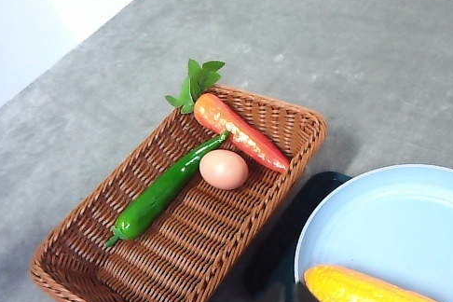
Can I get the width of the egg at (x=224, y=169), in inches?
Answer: ~2.1in
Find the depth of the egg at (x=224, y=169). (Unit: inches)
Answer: ~18.0in
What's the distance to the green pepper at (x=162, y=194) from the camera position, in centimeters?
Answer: ~47.0cm
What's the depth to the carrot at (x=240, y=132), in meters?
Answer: ~0.481m
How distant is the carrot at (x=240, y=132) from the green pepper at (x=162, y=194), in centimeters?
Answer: ~11.1cm
